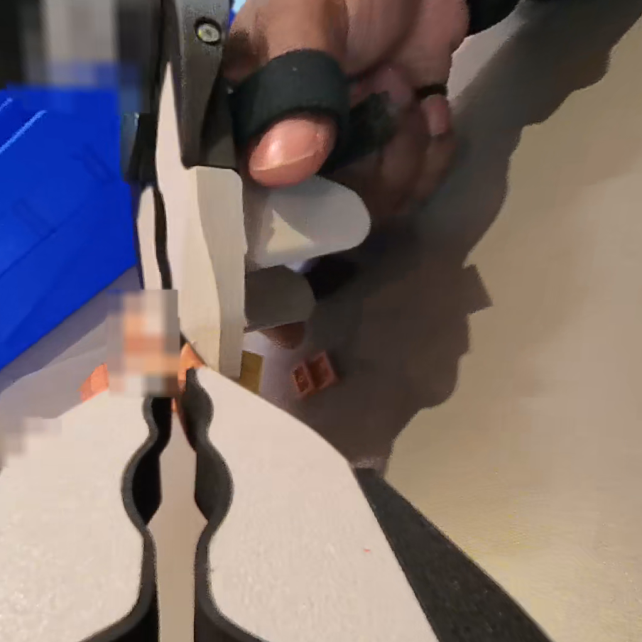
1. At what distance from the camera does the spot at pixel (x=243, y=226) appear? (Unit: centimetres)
15.7 centimeters
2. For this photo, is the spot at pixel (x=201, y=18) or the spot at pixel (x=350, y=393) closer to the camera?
the spot at pixel (x=201, y=18)
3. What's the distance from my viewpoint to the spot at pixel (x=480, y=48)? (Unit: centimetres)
33.2 centimeters
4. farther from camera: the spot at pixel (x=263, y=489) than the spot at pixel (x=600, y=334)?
nope
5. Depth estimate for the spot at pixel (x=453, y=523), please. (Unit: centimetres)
17.7 centimeters
